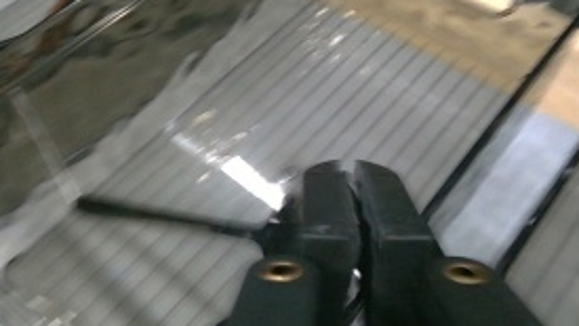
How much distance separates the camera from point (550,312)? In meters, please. 0.182 meters.
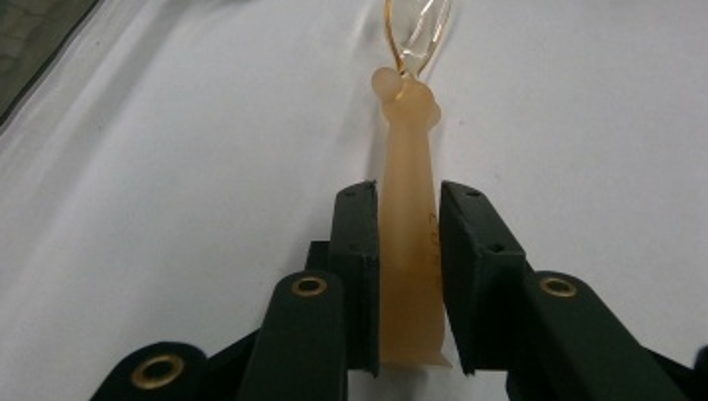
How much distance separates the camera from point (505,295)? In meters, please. 0.070 meters.
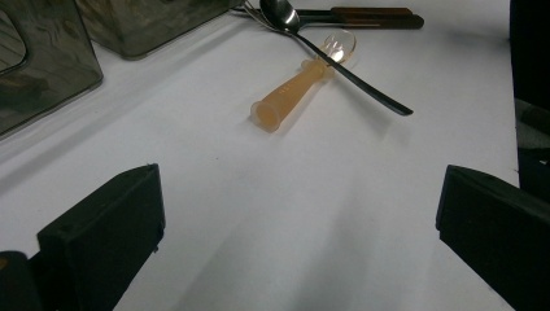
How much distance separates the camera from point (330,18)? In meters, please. 0.280 meters.
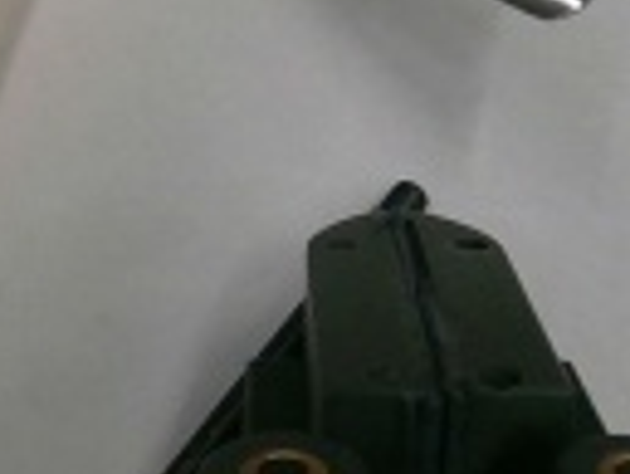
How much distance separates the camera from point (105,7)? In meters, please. 0.131 meters.
